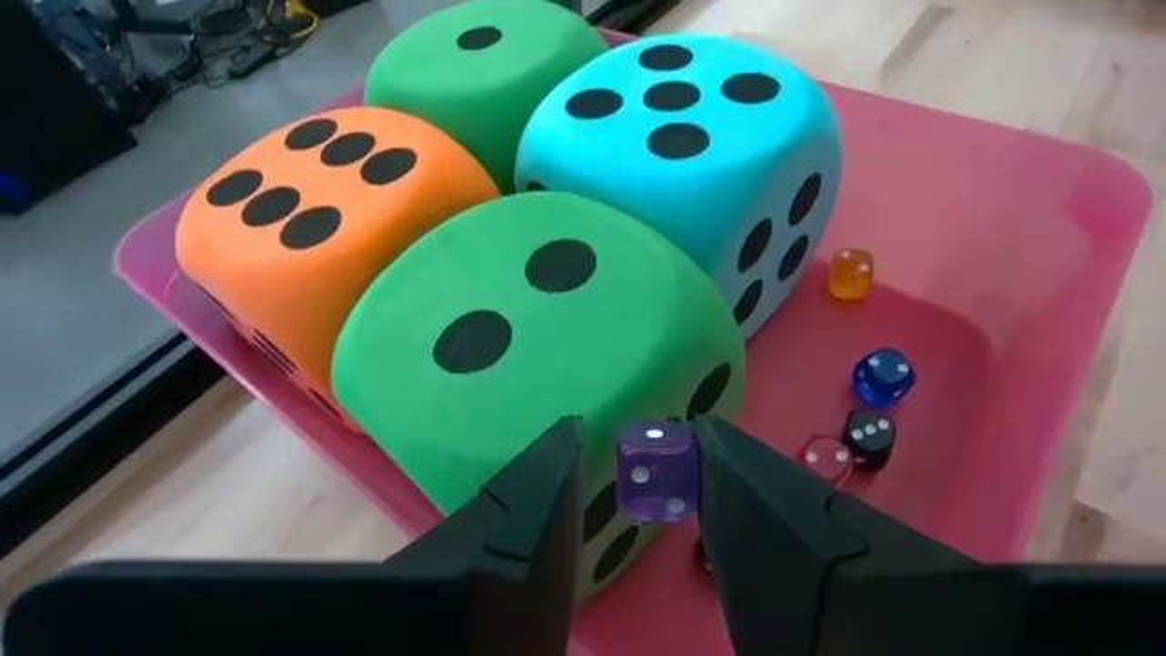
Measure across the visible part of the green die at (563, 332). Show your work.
Real size ≈ 7.8 cm
Opposite edges: (442, 511), (639, 222)
Size in the image = √((639 − 442)² + (511 − 222)²) = 350 px
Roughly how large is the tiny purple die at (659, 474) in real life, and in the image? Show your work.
Real size ≈ 1.7 cm
Opposite edges: (659, 421), (659, 520)
Size in the image = 520 − 421 = 99 px
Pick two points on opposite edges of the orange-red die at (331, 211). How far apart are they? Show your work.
Real size ≈ 8.2 cm
Opposite edges: (241, 331), (405, 114)
Size in the image = √((405 − 241)² + (331 − 114)²) = 272 px
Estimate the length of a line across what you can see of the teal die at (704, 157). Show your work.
Real size ≈ 9.8 cm
Opposite edges: (572, 73), (822, 233)
Size in the image = √((822 − 572)² + (233 − 73)²) = 297 px
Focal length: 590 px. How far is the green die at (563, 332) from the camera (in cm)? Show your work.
Depth = focal length × real size / size in the image = 590 × 7.8 / 350 = 13.1 cm
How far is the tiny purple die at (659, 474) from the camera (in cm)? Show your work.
Depth = focal length × real size / size in the image = 590 × 1.7 / 99 = 10.1 cm
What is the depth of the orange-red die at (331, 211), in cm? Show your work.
Depth = focal length × real size / size in the image = 590 × 8.2 / 272 = 17.8 cm
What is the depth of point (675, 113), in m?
0.169
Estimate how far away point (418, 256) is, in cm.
14.6
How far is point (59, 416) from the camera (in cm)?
21.4
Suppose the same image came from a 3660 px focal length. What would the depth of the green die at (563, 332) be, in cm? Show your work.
Depth = focal length × real size / size in the image = 3660 × 7.8 / 350 = 81.6 cm
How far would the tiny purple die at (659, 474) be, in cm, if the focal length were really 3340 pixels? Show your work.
Depth = focal length × real size / size in the image = 3340 × 1.7 / 99 = 57.4 cm
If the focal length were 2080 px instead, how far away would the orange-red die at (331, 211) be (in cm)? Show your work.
Depth = focal length × real size / size in the image = 2080 × 8.2 / 272 = 62.7 cm
